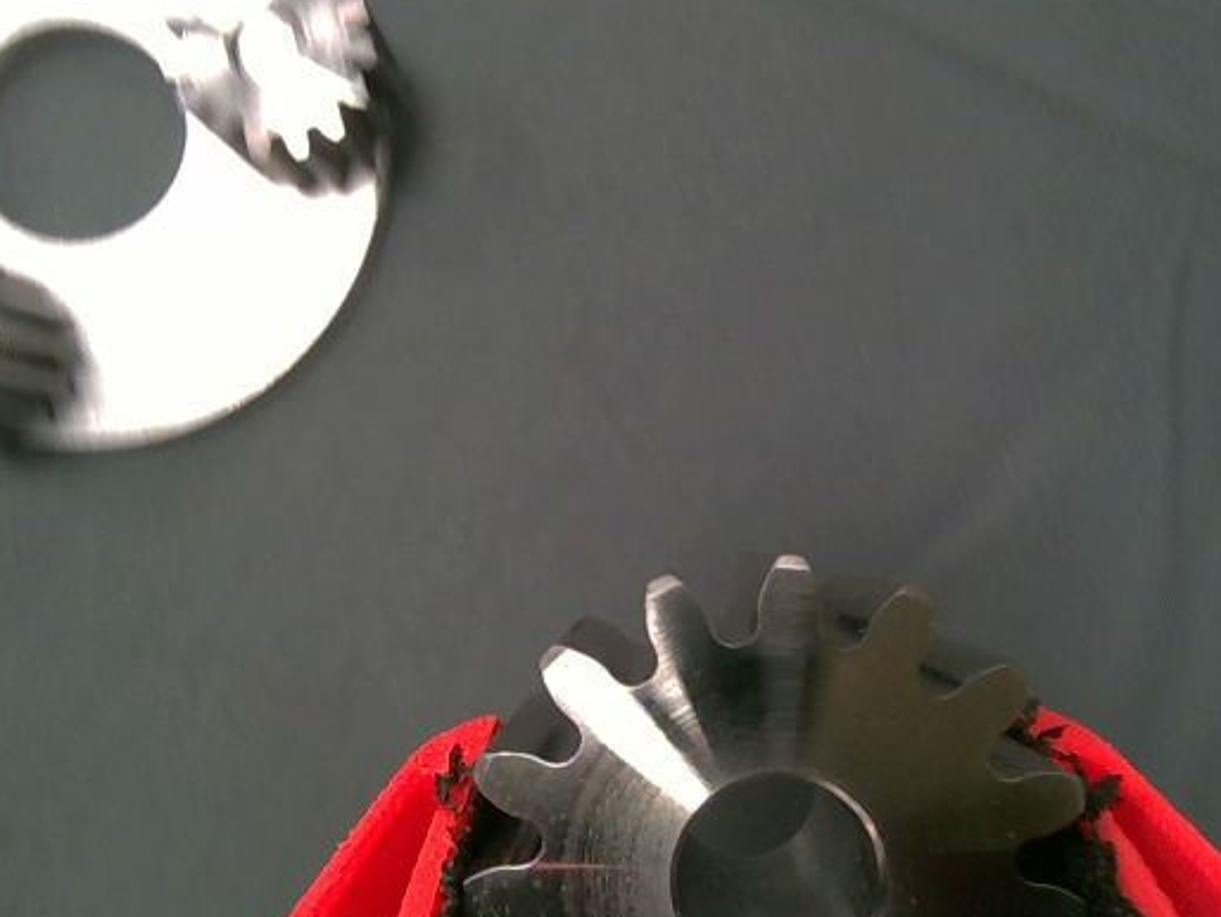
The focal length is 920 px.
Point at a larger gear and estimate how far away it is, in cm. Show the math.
Position in the image: (785, 858)
Opposite edges: (521, 821), (1074, 821)
Size in the image = 1074 − 521 = 553 px
Actual size ≈ 4.5 cm
Distance = focal length × actual size / size in the image = 920 × 4.5 / 553 = 7.5 cm
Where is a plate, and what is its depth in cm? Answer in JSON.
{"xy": [165, 305], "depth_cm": 20.7}
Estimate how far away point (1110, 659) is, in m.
0.231
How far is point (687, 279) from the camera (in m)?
0.227
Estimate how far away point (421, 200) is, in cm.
21.7
